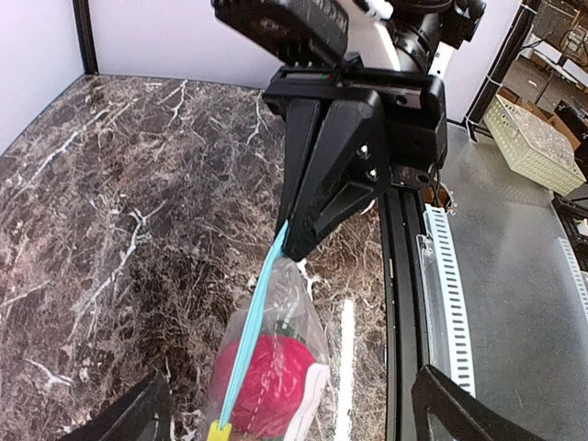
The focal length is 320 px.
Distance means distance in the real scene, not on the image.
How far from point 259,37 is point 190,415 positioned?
31.8 cm

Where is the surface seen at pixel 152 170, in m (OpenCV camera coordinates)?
(-0.206, -0.080, 0.455)

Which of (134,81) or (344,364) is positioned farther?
(134,81)

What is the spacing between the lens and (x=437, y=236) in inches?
17.89

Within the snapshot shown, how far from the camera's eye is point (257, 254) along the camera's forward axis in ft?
1.285

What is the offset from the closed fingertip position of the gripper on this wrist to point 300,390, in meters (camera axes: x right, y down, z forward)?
(0.006, 0.045, 0.074)

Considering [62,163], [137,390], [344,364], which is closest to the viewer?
[137,390]

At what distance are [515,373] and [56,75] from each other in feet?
3.509

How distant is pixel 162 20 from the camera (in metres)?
0.593

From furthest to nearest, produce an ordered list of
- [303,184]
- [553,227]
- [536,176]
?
[536,176] → [553,227] → [303,184]

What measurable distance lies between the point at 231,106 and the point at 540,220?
2.313 ft

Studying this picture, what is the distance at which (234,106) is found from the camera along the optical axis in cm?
59.2

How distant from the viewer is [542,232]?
51.0 centimetres

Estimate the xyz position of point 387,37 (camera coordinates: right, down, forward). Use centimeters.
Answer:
(4.7, -8.6, 12.5)

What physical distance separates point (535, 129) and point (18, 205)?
1.070 meters

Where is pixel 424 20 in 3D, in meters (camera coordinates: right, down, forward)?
(0.091, -0.132, 0.164)

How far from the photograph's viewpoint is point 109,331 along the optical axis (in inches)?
11.77

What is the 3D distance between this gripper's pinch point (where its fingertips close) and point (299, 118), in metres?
0.122

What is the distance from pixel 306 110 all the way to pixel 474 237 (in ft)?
1.468

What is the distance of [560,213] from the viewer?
562 mm

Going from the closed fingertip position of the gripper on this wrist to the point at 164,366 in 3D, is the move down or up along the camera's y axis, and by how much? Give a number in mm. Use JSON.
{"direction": "down", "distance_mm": 96}

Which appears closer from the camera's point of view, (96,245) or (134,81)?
(96,245)

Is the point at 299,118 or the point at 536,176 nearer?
the point at 299,118

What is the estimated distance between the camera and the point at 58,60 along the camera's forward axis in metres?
0.552

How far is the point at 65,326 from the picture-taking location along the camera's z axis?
28.8cm

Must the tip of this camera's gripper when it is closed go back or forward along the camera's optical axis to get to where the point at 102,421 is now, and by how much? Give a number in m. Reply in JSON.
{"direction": "back", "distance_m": 0.035}

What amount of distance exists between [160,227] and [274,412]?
0.988 feet
